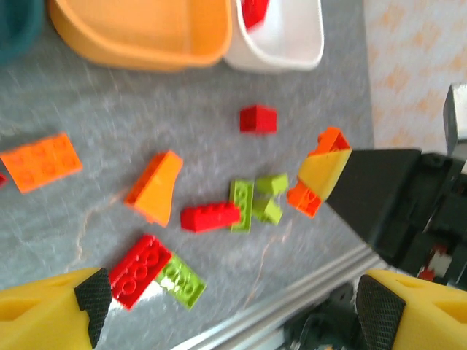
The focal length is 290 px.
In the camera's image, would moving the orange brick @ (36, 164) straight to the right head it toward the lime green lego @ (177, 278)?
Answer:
yes
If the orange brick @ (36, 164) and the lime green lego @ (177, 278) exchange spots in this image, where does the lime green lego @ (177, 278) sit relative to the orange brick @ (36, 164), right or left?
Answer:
left
